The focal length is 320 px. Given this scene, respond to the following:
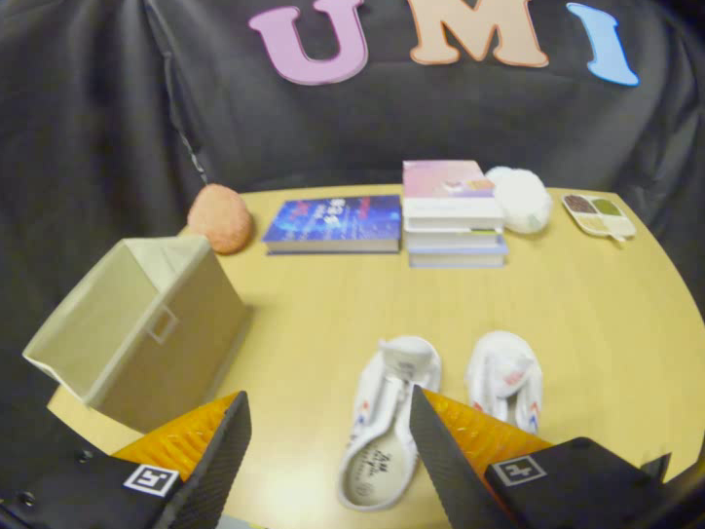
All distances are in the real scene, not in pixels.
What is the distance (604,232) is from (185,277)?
2.449ft

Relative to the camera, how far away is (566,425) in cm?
27.1

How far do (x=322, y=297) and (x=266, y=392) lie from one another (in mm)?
193

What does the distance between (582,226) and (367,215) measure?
0.457 m

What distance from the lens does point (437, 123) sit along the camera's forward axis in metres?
0.754

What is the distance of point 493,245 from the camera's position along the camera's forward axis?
1.638ft

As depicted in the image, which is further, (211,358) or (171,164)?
(171,164)

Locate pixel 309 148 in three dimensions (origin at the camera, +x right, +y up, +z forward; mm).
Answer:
(-124, 399, 893)

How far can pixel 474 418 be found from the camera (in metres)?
0.105

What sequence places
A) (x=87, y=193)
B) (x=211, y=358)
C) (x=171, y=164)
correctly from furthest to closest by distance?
(x=171, y=164), (x=87, y=193), (x=211, y=358)

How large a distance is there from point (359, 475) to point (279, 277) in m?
0.391

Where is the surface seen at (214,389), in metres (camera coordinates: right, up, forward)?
(-0.189, -0.198, 0.383)

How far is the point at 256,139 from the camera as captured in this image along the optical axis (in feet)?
2.854

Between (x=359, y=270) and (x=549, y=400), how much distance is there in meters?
0.375

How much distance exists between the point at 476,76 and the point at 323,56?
0.396 m

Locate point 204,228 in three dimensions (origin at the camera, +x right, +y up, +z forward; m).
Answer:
(-0.297, 0.086, 0.596)

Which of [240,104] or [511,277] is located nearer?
[511,277]

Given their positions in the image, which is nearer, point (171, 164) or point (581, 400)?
point (581, 400)

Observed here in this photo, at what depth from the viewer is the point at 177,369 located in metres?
0.318

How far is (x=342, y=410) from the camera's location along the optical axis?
0.345 meters

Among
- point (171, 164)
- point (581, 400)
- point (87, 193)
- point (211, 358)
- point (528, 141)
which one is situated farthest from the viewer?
point (171, 164)

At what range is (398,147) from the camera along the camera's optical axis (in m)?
0.845

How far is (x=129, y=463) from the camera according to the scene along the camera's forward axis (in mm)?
57
